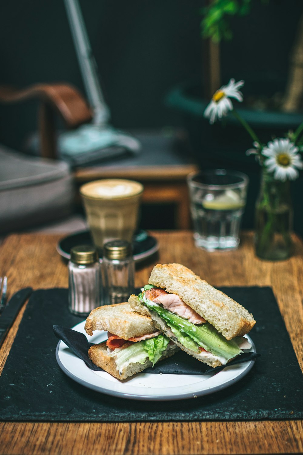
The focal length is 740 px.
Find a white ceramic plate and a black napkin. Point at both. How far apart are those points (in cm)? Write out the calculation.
White ceramic plate: at (146, 379), depth: about 69.0 cm
Black napkin: at (160, 367), depth: about 70.7 cm
Offset across the image: about 1.6 cm
Depth offset = 70.7 - 69.0 = 1.7 cm
Distance = sqrt(offset across the image^2 + depth offset^2) = sqrt(1.6^2 + 1.7^2) = 2.3 cm
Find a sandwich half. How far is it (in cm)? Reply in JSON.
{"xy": [194, 315], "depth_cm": 72.0}
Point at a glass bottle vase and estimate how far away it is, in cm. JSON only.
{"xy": [274, 219], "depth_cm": 99.2}
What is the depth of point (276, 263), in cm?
100.0
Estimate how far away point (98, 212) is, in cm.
100.8
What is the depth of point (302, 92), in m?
1.44
